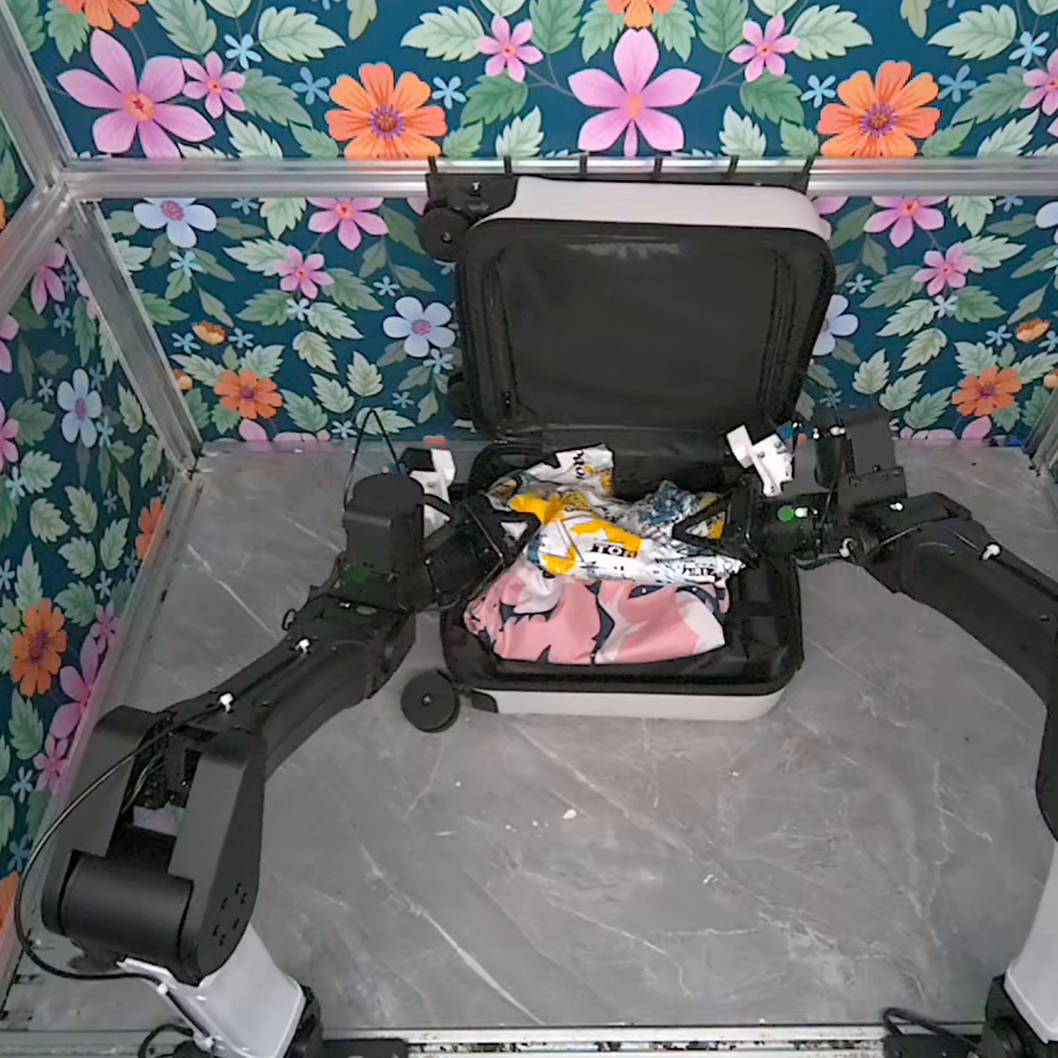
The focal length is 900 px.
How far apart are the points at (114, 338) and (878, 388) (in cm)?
96.4
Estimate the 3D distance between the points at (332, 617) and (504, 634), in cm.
31.9
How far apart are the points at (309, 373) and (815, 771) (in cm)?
78.2
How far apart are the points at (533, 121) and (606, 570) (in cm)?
46.3
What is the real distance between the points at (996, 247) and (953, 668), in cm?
48.4
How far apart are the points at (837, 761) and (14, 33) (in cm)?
107.6
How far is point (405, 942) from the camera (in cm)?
83.2
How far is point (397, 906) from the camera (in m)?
0.848
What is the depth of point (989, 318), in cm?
110.3
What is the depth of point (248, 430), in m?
1.244
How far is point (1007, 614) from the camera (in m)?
0.586
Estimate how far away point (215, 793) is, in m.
0.468
